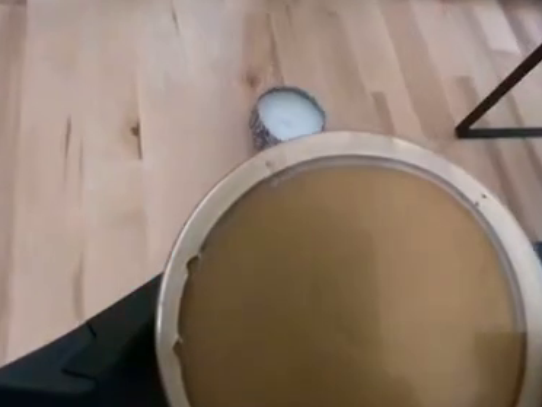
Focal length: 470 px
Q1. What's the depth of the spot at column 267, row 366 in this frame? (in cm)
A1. Somewhere near 7.2 cm.

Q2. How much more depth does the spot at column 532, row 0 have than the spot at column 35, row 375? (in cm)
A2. 53.9 cm behind.

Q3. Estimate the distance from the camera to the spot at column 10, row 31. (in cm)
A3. The spot at column 10, row 31 sits about 39.3 cm away.

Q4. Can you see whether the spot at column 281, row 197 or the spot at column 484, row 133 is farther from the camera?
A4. It would be the spot at column 484, row 133.

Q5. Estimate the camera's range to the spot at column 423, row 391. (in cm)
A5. 7.0 cm.

